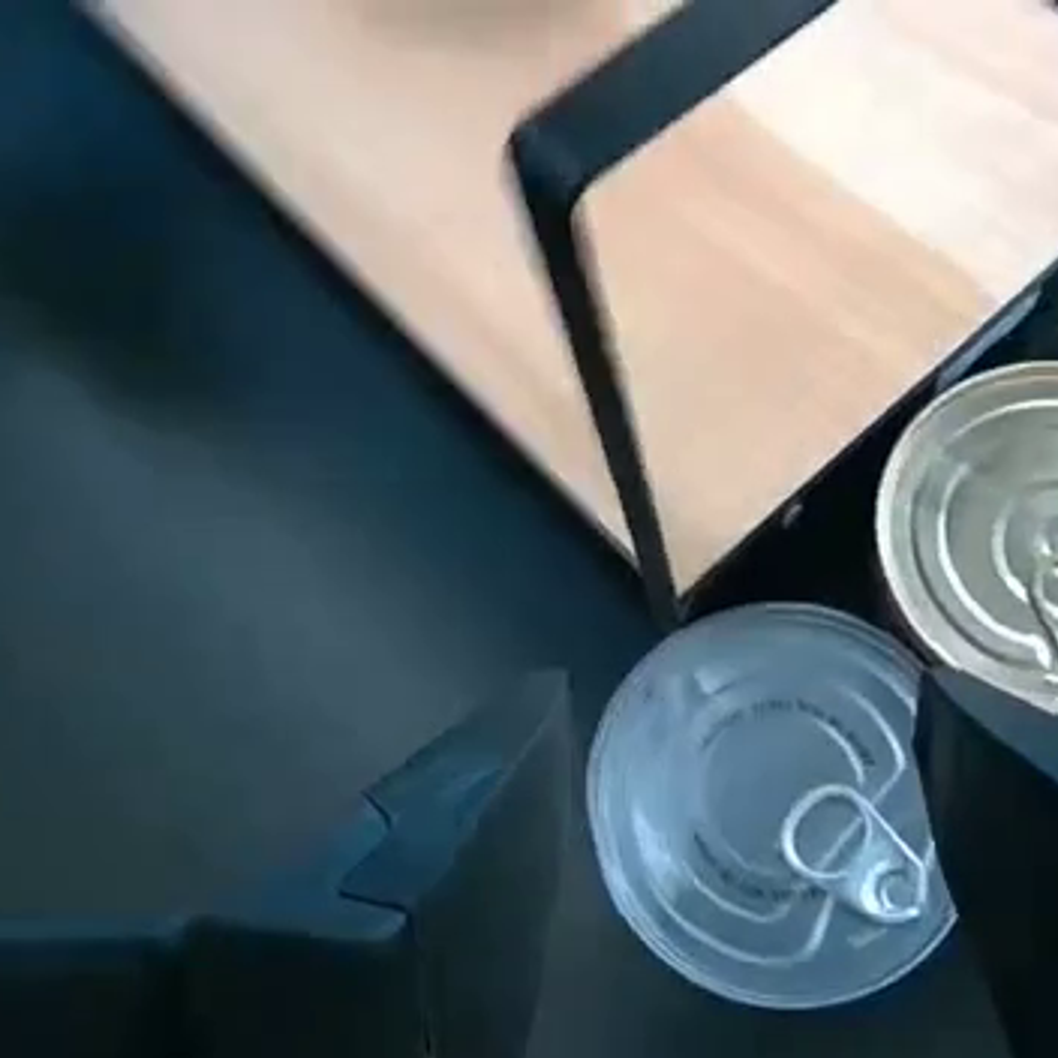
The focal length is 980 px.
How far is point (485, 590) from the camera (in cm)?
27.3
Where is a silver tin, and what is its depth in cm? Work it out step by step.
Location: (770, 798)
Opposite edges: (734, 608), (792, 1006)
Size in the image = sqrt((792 - 734)**2 + (1006 - 608)**2) = 402 px
Physical size ~ 8.6 cm
Distance from the camera = focal length * physical size / size in the image = 980 * 8.6 / 402 = 21.0 cm
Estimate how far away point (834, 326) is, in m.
0.24
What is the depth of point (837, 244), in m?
0.25
